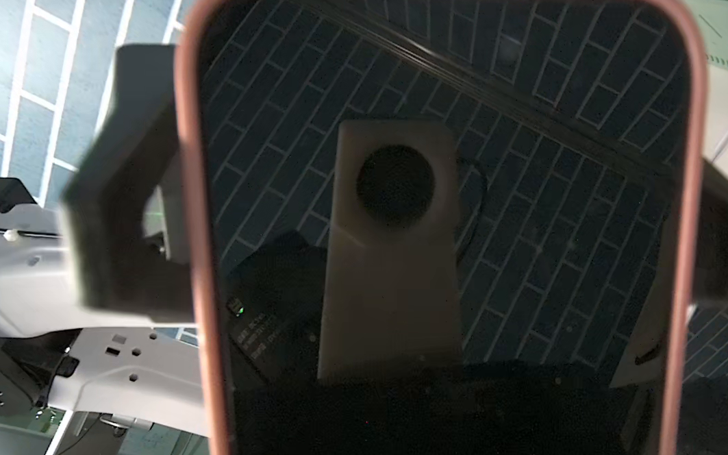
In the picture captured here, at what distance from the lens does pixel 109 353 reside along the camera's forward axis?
0.329 m

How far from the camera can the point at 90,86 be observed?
56.7 cm

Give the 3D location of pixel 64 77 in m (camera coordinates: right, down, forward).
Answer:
(-0.315, -0.146, 0.565)

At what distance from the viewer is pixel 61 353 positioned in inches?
12.51

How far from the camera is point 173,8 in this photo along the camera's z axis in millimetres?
531

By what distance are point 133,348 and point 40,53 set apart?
14.71 inches

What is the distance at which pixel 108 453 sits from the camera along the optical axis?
0.820 metres

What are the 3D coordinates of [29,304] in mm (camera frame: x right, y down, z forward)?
(-189, 43, 293)

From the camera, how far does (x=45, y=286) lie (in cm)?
28.8

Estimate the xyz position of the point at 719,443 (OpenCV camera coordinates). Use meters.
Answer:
(0.190, 0.108, 0.214)

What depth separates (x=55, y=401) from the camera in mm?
321

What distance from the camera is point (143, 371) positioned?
0.328 meters

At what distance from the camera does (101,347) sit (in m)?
0.327
